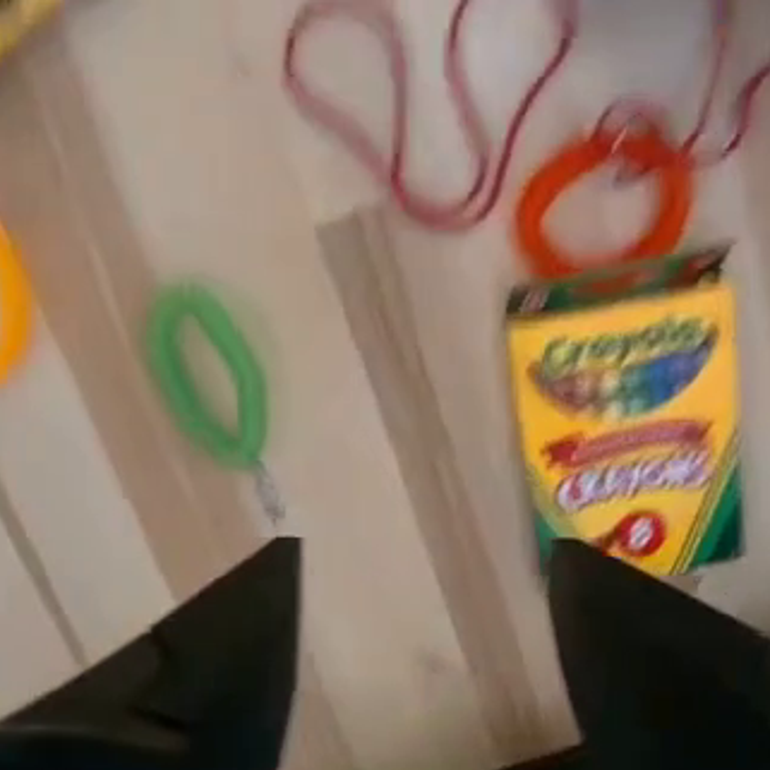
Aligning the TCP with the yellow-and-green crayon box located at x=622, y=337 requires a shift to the right.
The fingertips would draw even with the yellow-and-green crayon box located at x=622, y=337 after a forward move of 14.3cm.
